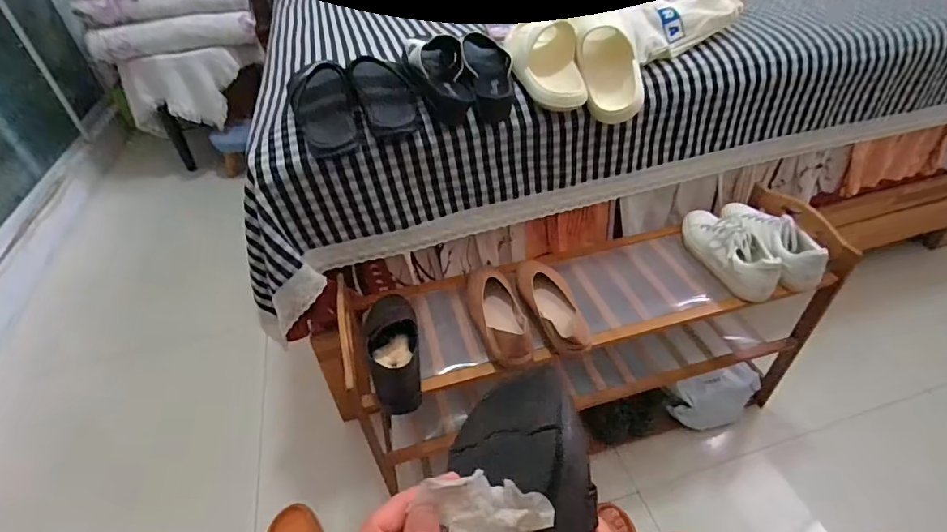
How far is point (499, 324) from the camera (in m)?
0.76
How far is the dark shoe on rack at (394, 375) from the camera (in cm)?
74.6
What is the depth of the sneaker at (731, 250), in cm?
86.0
